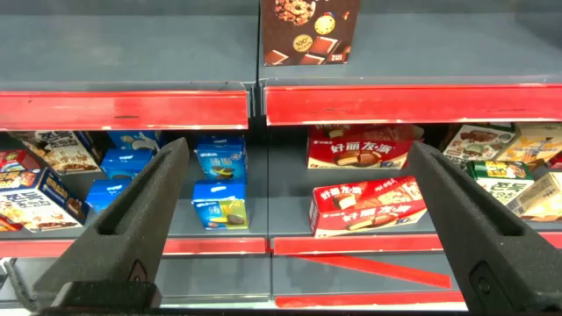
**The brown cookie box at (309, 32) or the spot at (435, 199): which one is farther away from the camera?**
brown cookie box at (309, 32)

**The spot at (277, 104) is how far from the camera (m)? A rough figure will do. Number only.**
0.32

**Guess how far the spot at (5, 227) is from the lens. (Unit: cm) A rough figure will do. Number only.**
59

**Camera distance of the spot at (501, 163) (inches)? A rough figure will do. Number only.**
22

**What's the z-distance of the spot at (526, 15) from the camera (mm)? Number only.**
390

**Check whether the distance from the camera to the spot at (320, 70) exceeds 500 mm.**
no

